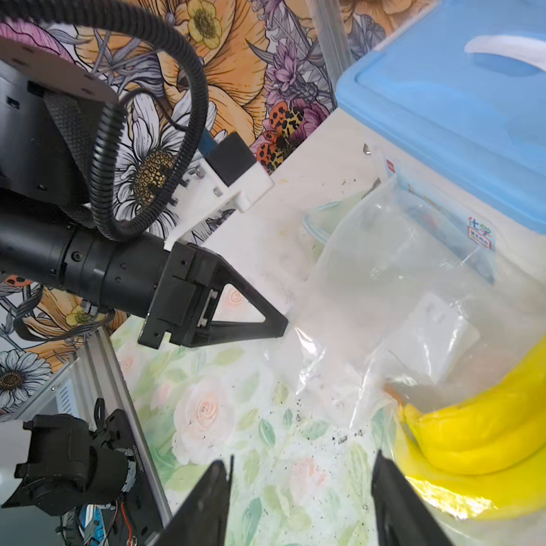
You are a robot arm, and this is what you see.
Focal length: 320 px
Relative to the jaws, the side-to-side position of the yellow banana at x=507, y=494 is 0.159 meters to the right.
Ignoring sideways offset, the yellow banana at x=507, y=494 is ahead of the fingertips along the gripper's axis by 0.094 meters.
